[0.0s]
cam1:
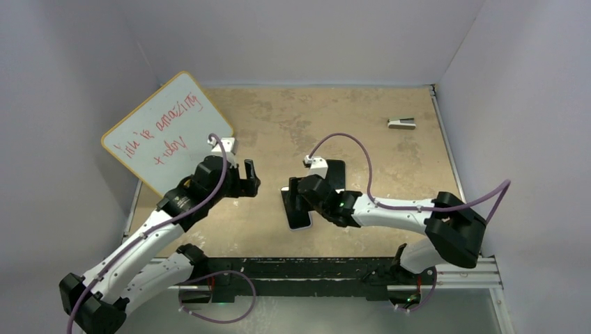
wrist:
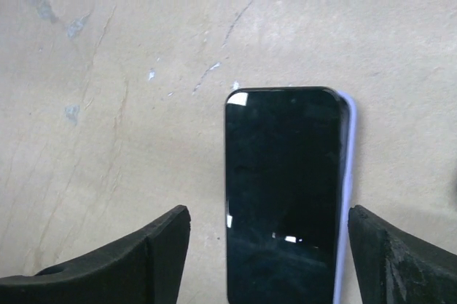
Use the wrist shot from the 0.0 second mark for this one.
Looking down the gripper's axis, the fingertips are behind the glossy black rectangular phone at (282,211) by 28mm.
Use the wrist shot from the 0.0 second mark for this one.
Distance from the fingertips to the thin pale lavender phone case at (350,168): 69mm.
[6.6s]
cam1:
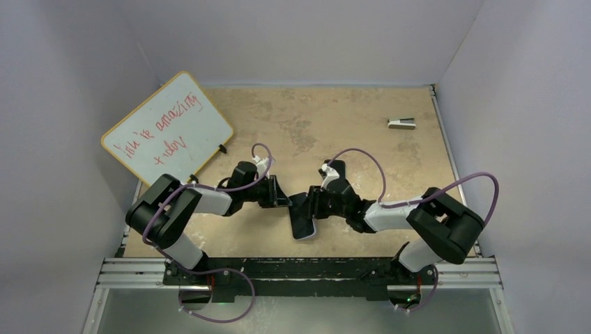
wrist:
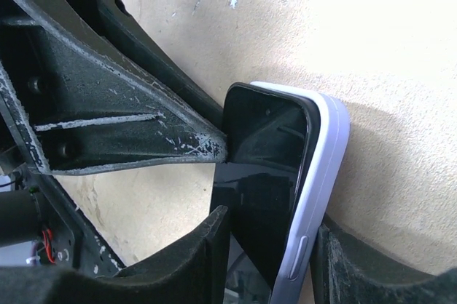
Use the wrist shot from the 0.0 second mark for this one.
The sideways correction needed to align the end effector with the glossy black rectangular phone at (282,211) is 8mm to the right.
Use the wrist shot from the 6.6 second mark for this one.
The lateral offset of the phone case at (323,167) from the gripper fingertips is 18mm to the right.
